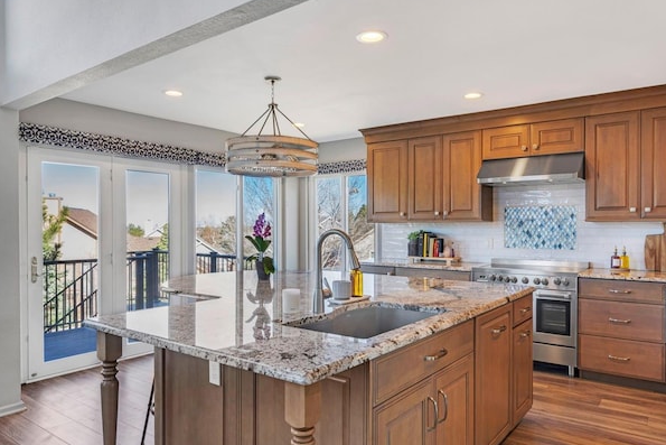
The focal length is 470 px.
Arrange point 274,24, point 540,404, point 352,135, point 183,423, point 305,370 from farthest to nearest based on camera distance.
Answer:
point 352,135 > point 540,404 > point 274,24 > point 183,423 > point 305,370

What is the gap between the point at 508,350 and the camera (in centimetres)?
269

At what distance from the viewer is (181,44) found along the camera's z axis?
88.7 inches

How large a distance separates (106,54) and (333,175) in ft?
13.5

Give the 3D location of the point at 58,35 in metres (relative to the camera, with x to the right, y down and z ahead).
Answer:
(-1.66, -1.13, 2.85)

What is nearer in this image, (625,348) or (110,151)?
(625,348)

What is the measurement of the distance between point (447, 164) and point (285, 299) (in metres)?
3.23

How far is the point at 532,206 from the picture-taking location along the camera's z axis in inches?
190

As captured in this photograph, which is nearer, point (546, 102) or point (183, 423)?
point (183, 423)

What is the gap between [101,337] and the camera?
207 cm

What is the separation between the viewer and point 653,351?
3670 millimetres

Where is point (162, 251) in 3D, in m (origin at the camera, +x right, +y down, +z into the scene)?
(-1.84, 0.32, 5.07)

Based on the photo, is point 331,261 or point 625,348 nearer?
point 625,348

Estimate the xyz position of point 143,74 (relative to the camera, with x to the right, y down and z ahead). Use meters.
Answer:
(-1.44, -1.12, 3.58)

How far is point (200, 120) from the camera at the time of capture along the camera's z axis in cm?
515

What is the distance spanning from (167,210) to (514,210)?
373 centimetres

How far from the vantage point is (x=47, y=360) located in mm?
4148

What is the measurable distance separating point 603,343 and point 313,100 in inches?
128

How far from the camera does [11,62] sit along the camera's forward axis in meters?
3.26

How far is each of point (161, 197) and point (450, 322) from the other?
3.92 meters

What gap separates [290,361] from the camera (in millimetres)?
1442

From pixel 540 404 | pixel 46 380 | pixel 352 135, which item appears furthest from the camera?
pixel 352 135

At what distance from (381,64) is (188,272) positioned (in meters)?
3.25
